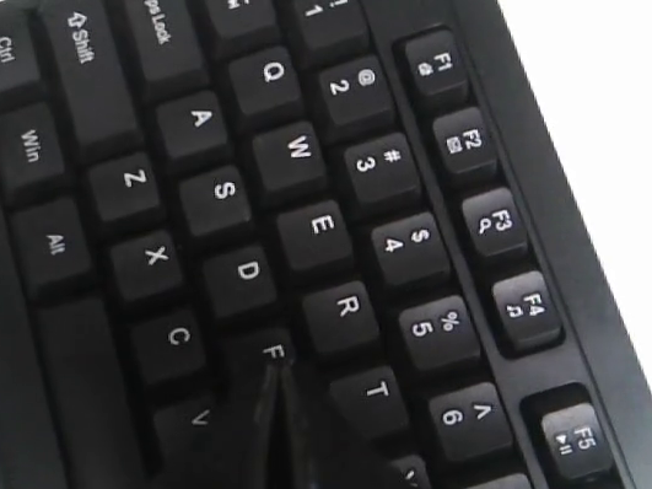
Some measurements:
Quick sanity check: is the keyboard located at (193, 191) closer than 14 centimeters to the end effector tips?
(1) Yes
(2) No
(1)
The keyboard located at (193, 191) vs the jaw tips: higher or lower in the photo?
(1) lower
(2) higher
(2)
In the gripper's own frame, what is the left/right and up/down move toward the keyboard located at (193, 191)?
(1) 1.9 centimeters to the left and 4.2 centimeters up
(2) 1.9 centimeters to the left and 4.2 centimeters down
(1)
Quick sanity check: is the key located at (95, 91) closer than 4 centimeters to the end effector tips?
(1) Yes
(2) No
(2)
